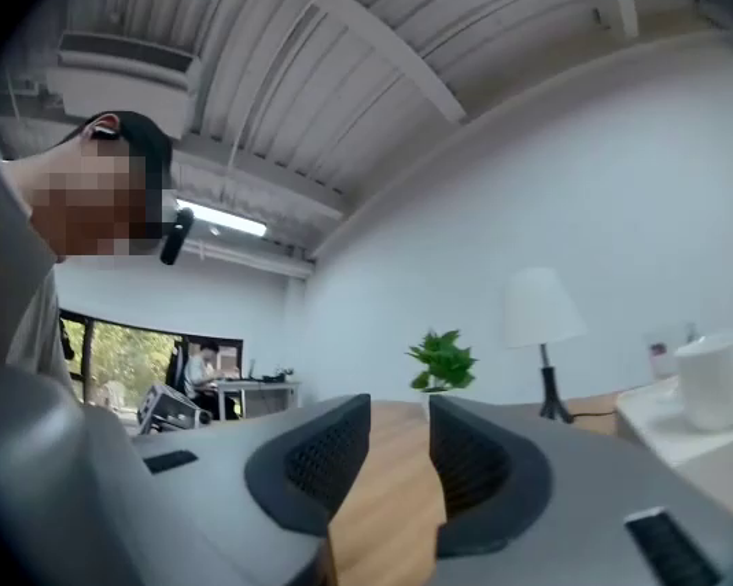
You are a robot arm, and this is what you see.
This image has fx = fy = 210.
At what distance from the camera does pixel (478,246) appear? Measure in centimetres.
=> Its depth is about 118.7cm.
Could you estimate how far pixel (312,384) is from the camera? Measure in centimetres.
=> About 277.7cm from the camera.
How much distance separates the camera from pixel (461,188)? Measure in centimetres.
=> I'd say 133.9cm.
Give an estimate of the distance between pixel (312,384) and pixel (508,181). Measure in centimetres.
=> They're about 313.8cm apart.
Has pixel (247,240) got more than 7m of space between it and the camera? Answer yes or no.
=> No
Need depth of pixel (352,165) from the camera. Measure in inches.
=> Roughly 85.2in.
